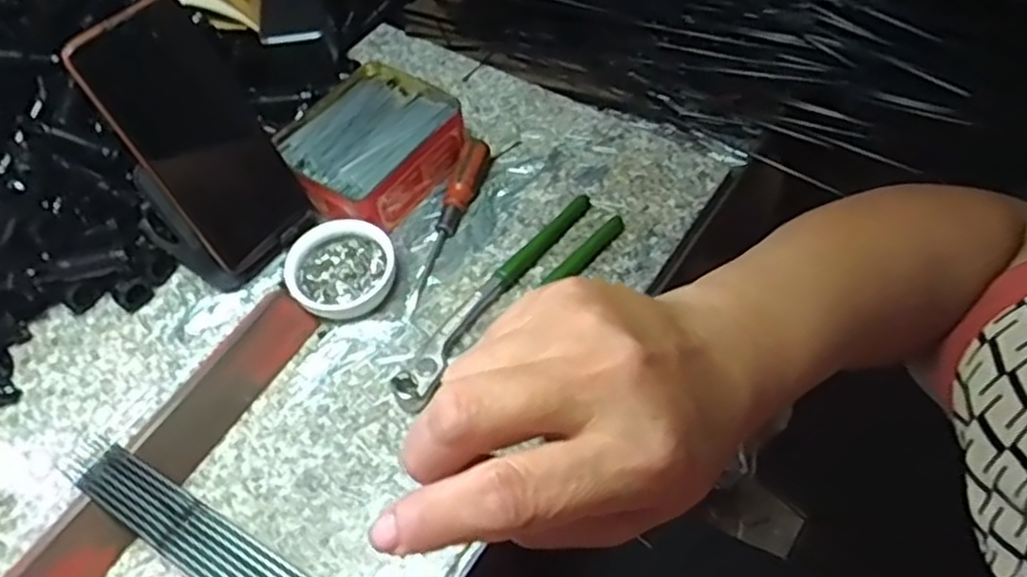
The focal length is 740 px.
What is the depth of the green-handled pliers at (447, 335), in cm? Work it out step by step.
Edge pixels: (402, 410), (616, 215)
Real span parallel to the image plane ≈ 19.3 cm
Span in the image = √((616 − 402)² + (410 − 215)²) = 290 px
Distance = focal length × real span ÷ span in the image = 740 × 19.3 ÷ 290 = 49.2 cm
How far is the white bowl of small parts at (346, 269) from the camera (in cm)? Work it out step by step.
Edge pixels: (283, 269), (396, 269)
Real span parallel to the image plane ≈ 7.7 cm
Span in the image = 396 − 283 = 113 px
Distance = focal length × real span ÷ span in the image = 740 × 7.7 ÷ 113 = 50.4 cm
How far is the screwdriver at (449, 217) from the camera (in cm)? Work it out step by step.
Edge pixels: (483, 141), (404, 319)
Real span parallel to the image plane ≈ 13.9 cm
Span in the image = √((483 − 404)² + (319 − 141)²) = 195 px
Distance = focal length × real span ÷ span in the image = 740 × 13.9 ÷ 195 = 52.7 cm
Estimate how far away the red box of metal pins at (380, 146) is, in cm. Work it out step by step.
Edge pixels: (314, 207), (455, 97)
Real span parallel to the image plane ≈ 13.5 cm
Span in the image = √((455 − 314)² + (207 − 97)²) = 179 px
Distance = focal length × real span ÷ span in the image = 740 × 13.5 ÷ 179 = 55.8 cm
